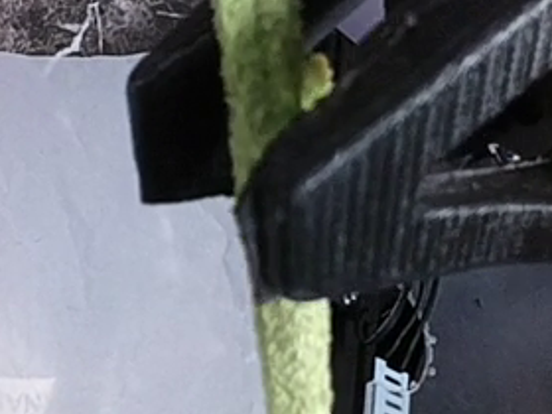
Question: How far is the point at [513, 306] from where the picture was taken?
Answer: That's 0.689 m.

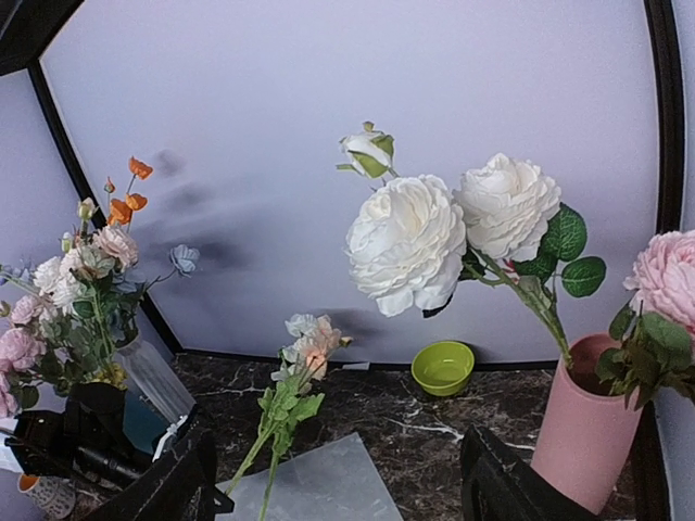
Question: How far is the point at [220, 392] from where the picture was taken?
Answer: That's 0.814 m.

